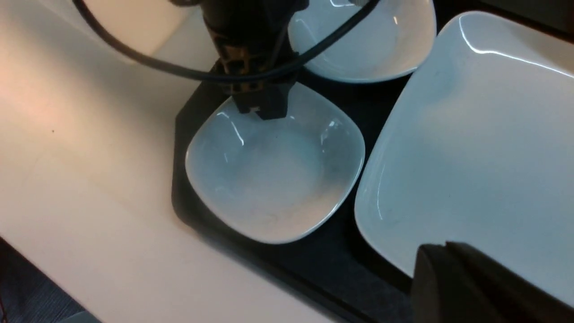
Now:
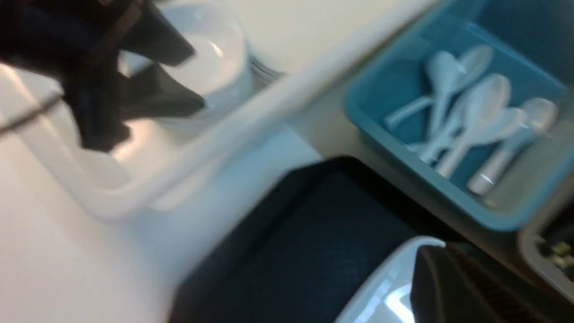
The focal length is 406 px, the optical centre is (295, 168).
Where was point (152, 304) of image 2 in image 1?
[139, 158]
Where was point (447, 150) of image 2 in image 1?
out of view
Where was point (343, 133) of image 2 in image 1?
out of view
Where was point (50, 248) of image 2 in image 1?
[12, 123]
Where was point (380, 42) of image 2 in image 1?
out of view
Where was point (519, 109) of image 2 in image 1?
out of view
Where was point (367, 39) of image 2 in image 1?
out of view
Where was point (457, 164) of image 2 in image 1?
out of view
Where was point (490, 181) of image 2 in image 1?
out of view
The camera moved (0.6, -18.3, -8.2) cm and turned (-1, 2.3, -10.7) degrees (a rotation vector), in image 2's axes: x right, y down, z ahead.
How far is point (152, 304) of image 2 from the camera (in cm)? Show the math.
Match in image 1: (139, 158)
Lens distortion: small
Without the rotation = (139, 158) rotated by (1, -2.3, 10.7) degrees = (125, 120)
Shift in y = 120 - 304 = -184 px
Pixels from centre = 120 - 168 = -48 px
Depth = (focal length * move down - pixels from centre * move ahead) / shift = (406 * (-18.3) - (-48) * (-8.2)) / (-184) = (-7429.8 - 393.6) / (-184) = -7823.4 / (-184) = 42.5 cm
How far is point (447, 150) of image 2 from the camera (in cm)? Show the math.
Match in image 1: out of view, so can't triangulate
Depth by eye ≈ 49.3 cm
